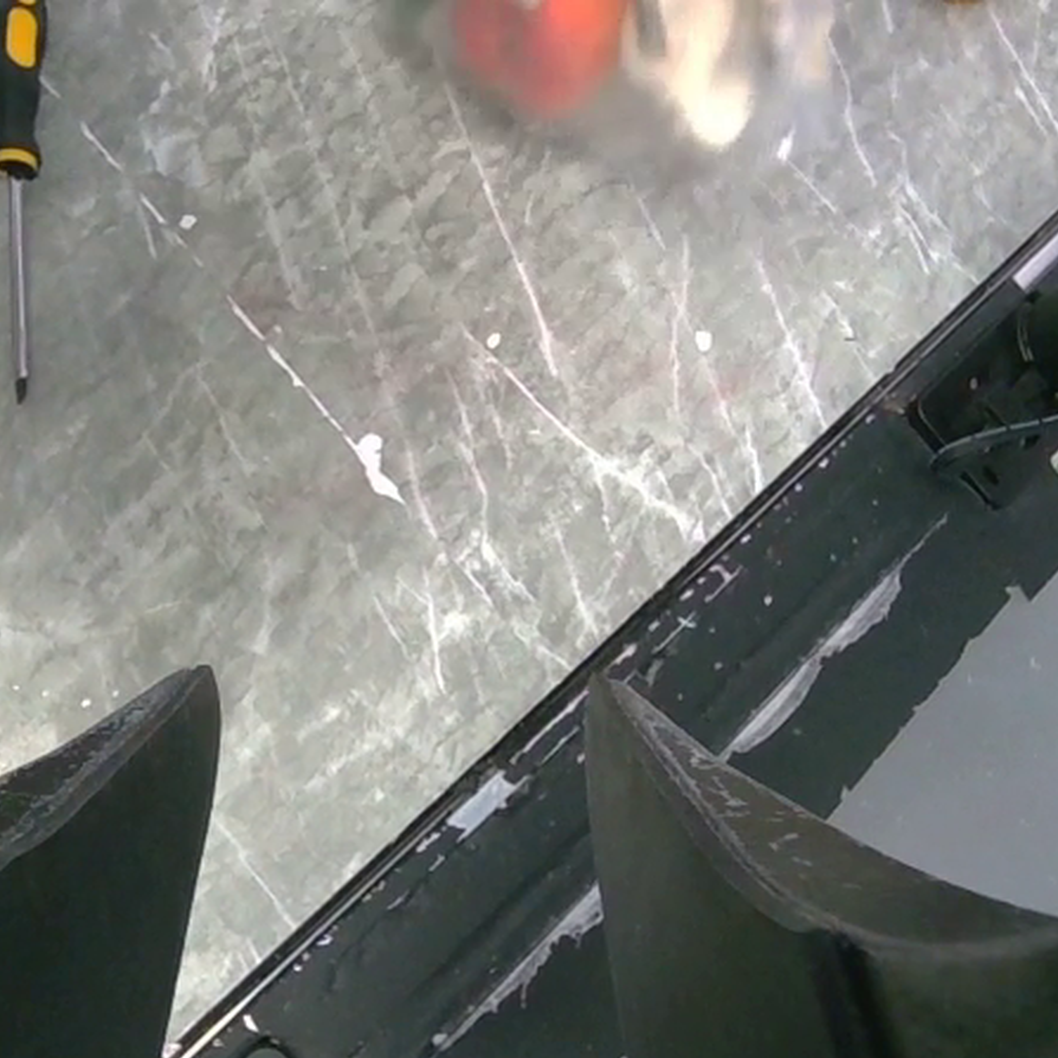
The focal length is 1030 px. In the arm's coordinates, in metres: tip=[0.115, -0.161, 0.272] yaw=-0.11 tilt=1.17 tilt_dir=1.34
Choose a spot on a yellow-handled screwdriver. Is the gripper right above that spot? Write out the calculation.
Yellow-handled screwdriver: pixel (10, 88)
Going straight down, the gripper lands at: (243, 787)
Gap right in the picture ≈ -0.115 m
Gap up in the picture ≈ 0.273 m
Picture right, in the arm's axes = (cos(yaw), sin(yaw)) = (cos(-0.11), sin(-0.11)) = (0.994, -0.110)
Picture up, in the arm's axes = (-sin(yaw), cos(yaw)) = (0.110, 0.994)
Move = gap right × picture right + gap up × picture up = -0.115 × (0.994, -0.110) + 0.273 × (0.110, 0.994) = (-0.084, 0.284) m
Goal = tip + move = (0.115, -0.161) + (-0.084, 0.284) = (0.031, 0.123) m
Length of the move = √((-0.084)² + 0.284²) = 0.296 m
Lined up (within 0.02 m)? 0.296 ≥ 0.02, so no
